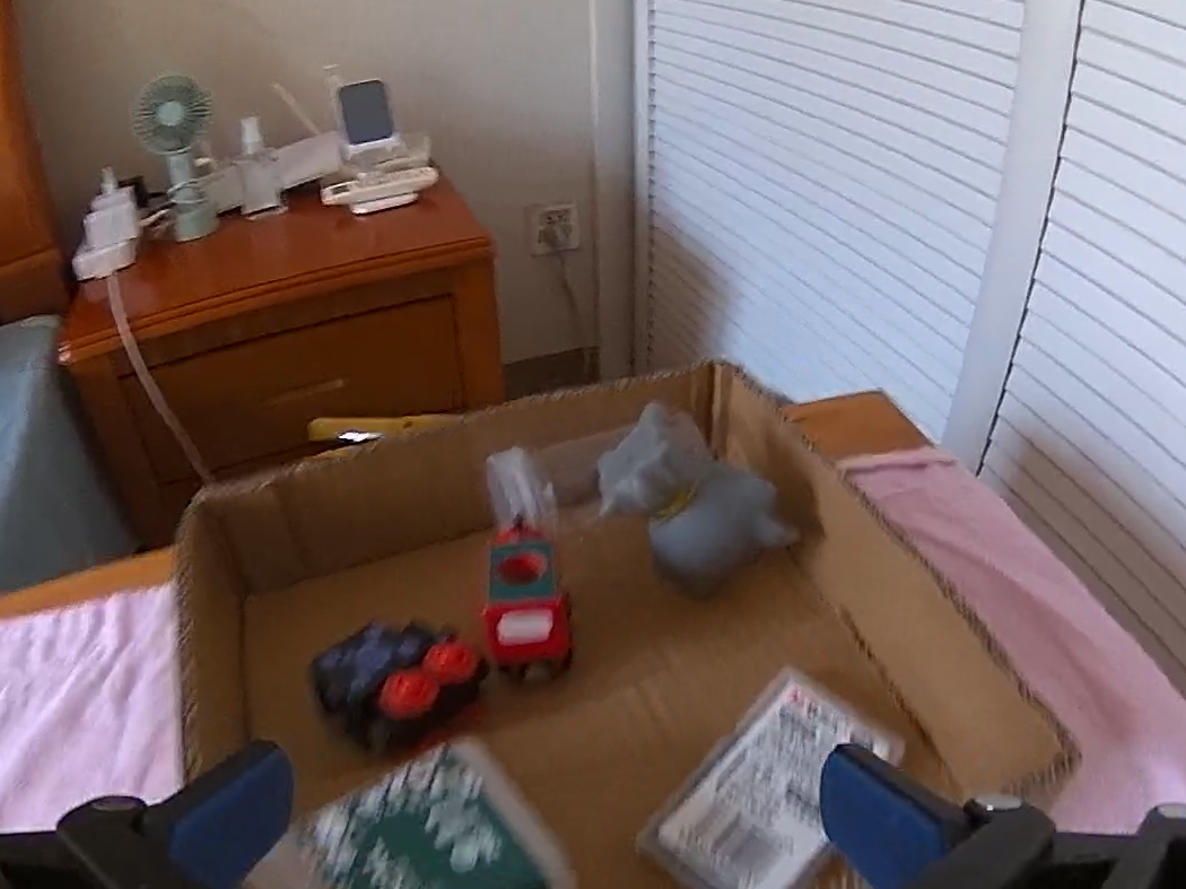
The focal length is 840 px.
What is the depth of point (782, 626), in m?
0.328
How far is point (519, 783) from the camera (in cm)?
28.3
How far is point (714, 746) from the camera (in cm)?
28.7
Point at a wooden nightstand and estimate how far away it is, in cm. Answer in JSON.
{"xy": [268, 325], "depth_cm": 80.3}
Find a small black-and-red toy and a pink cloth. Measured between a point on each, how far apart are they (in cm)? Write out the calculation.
Small black-and-red toy: pixel (393, 688), depth ≈ 27.9 cm
Pink cloth: pixel (1145, 749), depth ≈ 28.1 cm
Offset in the image plane ≈ 30.3 cm
Depth offset = 28.1 − 27.9 = 0.2 cm
Total distance = √(offset in the image plane² + depth offset²) = √(30.3² + 0.2²) = 30.3 cm
